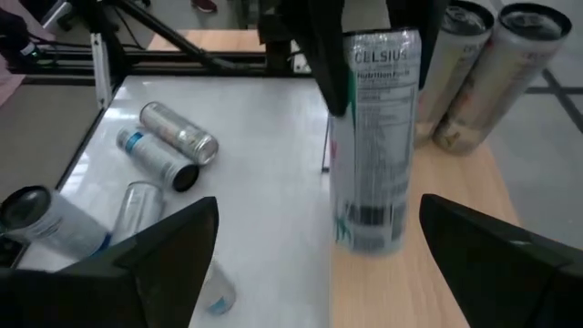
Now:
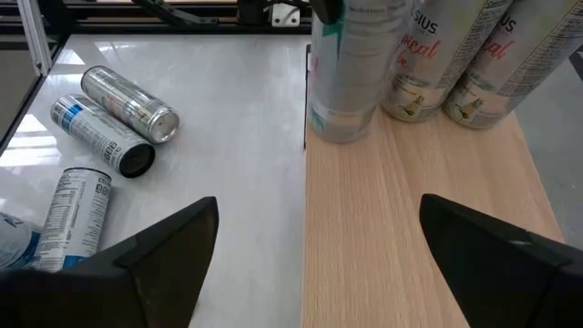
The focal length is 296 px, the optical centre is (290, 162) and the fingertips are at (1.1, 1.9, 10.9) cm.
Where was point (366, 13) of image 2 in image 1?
[374, 78]
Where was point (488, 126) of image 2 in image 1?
[467, 153]
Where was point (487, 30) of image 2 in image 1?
[458, 84]
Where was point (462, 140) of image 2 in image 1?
[448, 163]
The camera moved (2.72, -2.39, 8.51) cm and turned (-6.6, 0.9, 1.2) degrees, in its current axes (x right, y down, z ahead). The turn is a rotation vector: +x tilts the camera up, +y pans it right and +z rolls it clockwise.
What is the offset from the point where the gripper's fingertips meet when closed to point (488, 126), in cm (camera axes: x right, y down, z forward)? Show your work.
In image 1: (467, 153)
Lens distortion: small
With the camera's turn undone = (467, 153) rotated by (6.6, -0.9, -1.2) degrees = (462, 115)
Shift in x = 462 - 488 = -26 px
Pixels from centre = 462 - 290 = 172 px
Depth = (focal length · move right - pixels from centre · move ahead) / shift = (296 · 2.72 - 172 · 8.51) / (-26) = (805.12 - 1463.72) / (-26) = -658.6 / (-26) = 25.3 cm
Right of the camera ≈ 17.2 cm
Down from the camera ≈ -3.1 cm
Offset = (right, down, depth) - fingertips = (17.2, -3.1, 25.3) - (1.1, 1.9, 10.9) = (16.1, -5.0, 14.4) cm
Between the fingers? no
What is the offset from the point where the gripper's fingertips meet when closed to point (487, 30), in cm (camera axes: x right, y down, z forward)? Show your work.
In image 1: (458, 84)
Lens distortion: small
With the camera's turn undone = (458, 84) rotated by (6.6, -0.9, -1.2) degrees = (456, 43)
Shift in x = 456 - 487 = -31 px
Pixels from centre = 456 - 290 = 166 px
Depth = (focal length · move right - pixels from centre · move ahead) / shift = (296 · 2.72 - 166 · 8.51) / (-31) = (805.12 - 1412.66) / (-31) = -607.54 / (-31) = 19.6 cm
Right of the camera ≈ 13.3 cm
Down from the camera ≈ -8.8 cm
Offset = (right, down, depth) - fingertips = (13.3, -8.8, 19.6) - (1.1, 1.9, 10.9) = (12.2, -10.7, 8.7) cm
Between the fingers? no
